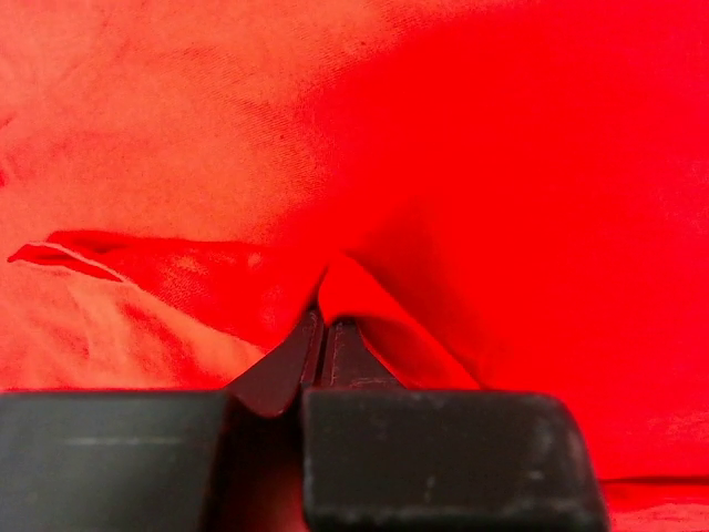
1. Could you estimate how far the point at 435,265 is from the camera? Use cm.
14 centimeters
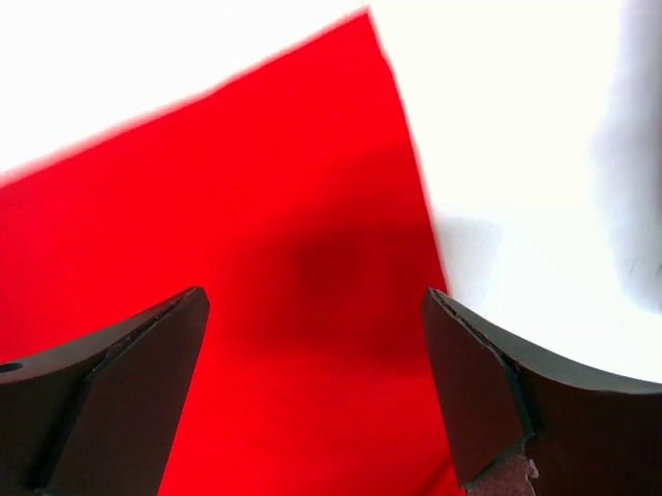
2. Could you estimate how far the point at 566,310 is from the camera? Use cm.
23 centimeters
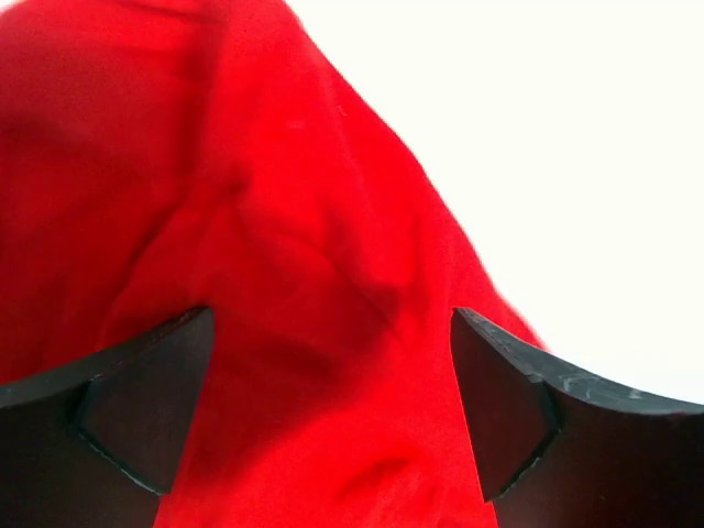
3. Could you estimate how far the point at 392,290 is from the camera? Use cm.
16 centimeters
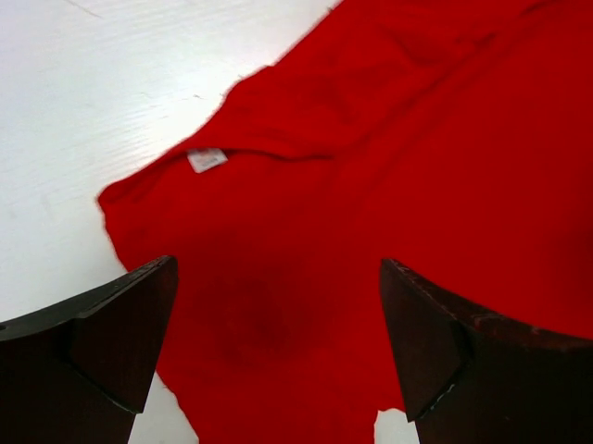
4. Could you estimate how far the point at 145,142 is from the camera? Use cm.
28 centimeters
